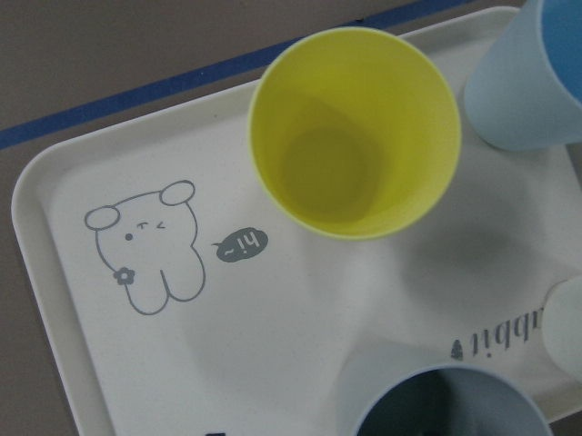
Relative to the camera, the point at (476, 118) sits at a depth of 9 in.
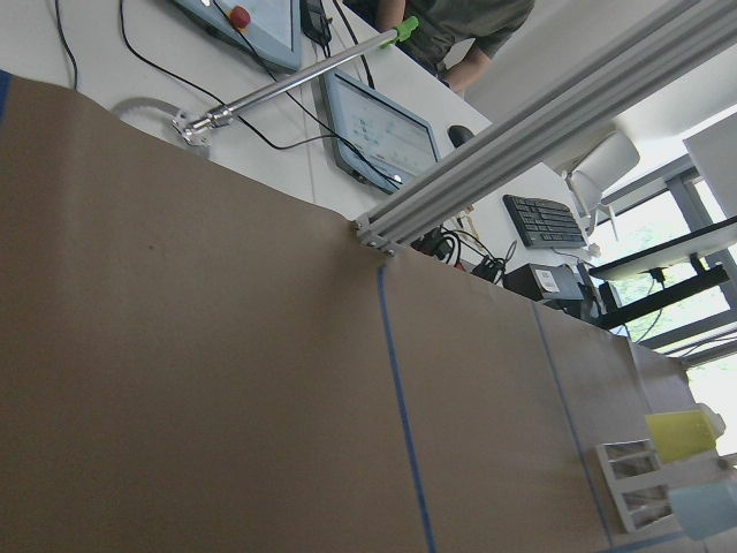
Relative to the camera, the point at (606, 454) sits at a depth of 34 in.
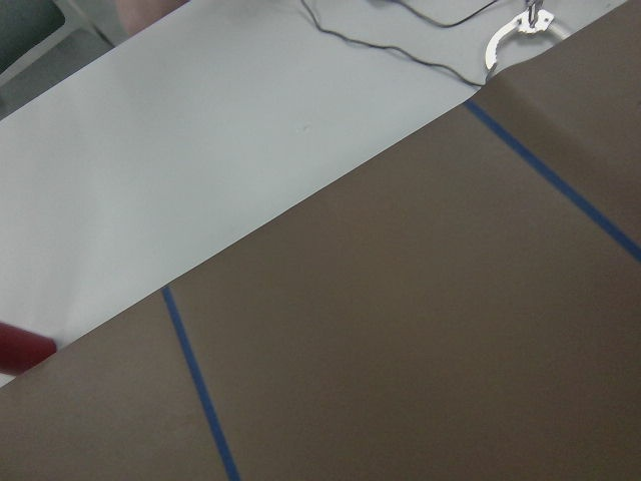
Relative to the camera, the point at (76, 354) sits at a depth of 20 in.
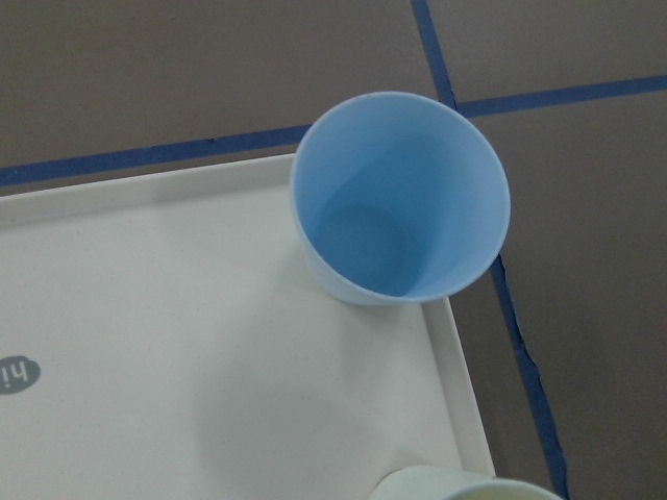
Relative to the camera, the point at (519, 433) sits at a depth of 9 in.
